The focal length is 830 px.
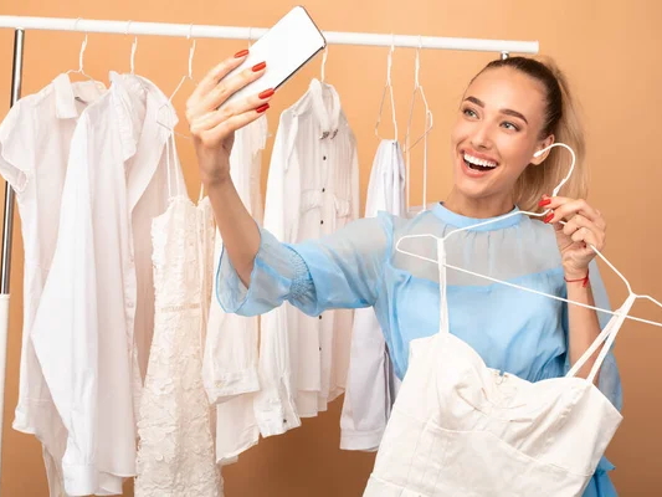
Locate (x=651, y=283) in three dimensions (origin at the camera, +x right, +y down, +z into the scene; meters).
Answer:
(1.24, 0.14, 3.21)

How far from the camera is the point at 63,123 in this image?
2.29m

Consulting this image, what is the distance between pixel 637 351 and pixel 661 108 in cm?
94

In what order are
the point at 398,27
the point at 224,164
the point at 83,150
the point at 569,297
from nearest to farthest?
the point at 224,164 < the point at 569,297 < the point at 83,150 < the point at 398,27

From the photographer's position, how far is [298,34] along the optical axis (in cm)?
136

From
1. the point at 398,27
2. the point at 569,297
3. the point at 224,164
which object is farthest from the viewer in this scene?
the point at 398,27

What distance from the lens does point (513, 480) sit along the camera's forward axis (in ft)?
4.84

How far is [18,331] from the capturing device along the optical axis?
3234mm

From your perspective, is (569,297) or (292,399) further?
(292,399)

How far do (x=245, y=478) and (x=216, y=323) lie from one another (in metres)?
1.41

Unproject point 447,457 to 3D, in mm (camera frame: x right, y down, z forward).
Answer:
(207, 371, 1474)

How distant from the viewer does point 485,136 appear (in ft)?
5.57

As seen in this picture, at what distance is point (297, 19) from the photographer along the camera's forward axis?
137 cm

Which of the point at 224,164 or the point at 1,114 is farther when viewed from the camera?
the point at 1,114

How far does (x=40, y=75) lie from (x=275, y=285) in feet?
6.87

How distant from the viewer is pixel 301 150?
237 cm

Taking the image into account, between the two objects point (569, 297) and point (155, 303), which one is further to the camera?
point (155, 303)

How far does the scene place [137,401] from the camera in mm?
2256

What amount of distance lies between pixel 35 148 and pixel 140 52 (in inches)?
43.1

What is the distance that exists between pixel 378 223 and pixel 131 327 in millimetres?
805

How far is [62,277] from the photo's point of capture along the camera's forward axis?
2.11 m

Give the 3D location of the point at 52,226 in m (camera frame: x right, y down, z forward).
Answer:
(-0.75, -0.06, 2.26)

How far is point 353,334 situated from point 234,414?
39 centimetres
